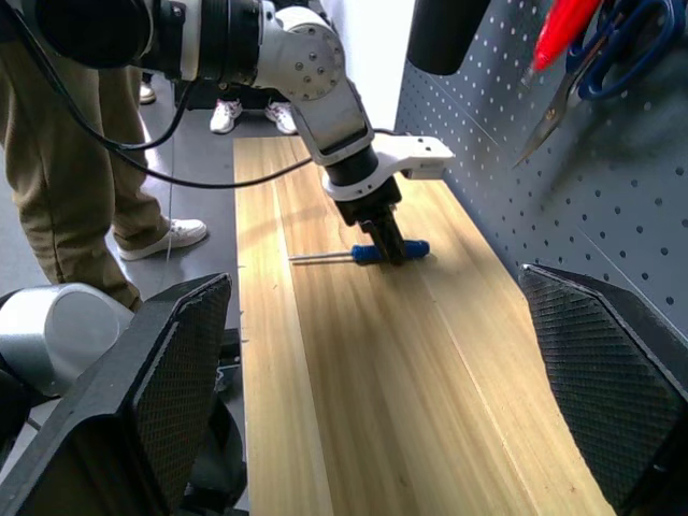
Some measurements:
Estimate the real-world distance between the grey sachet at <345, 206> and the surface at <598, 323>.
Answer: grey sachet not found
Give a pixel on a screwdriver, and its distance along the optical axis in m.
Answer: <367, 253>, 0.452 meters
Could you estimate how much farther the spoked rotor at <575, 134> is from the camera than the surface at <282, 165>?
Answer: not in the image
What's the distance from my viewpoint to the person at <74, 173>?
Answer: 0.819 meters
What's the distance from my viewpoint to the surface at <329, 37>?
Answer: 0.296 meters
